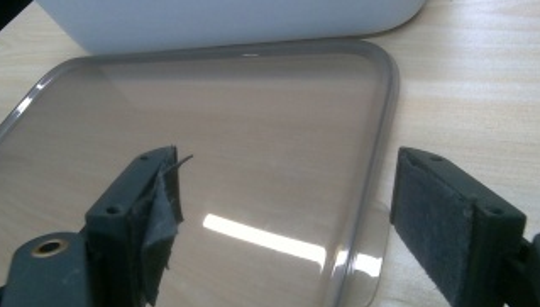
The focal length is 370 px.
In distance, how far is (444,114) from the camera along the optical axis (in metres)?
0.17

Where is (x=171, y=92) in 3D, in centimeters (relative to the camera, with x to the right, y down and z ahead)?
(-6.9, -4.2, 25.3)

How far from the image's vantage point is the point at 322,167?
178 millimetres

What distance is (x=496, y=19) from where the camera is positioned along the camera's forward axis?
0.19 metres

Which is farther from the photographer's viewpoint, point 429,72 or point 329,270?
point 429,72

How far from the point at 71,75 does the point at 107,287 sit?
302 millimetres

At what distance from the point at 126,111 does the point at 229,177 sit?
0.368ft

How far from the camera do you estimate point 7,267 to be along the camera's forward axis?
0.21 m

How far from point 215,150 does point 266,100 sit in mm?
42

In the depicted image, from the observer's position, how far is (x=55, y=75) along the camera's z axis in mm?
327

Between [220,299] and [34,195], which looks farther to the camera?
[34,195]

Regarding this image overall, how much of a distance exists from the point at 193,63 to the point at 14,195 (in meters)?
0.15

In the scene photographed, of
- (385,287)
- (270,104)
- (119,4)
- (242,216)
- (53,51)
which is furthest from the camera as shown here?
(53,51)

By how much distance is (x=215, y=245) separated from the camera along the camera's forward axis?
173 mm

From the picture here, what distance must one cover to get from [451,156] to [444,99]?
33mm

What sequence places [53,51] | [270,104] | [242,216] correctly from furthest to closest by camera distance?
[53,51], [270,104], [242,216]

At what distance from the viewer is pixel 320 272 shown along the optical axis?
5.91 inches

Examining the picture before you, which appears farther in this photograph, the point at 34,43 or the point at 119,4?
the point at 34,43

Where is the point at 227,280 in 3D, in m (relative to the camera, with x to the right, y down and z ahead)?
(-0.019, 0.055, 0.161)

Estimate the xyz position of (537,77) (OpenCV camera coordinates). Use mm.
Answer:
(119, -34, 168)

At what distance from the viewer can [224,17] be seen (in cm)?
24.1

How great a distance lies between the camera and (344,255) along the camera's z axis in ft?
0.50

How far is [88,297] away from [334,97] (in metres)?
0.17
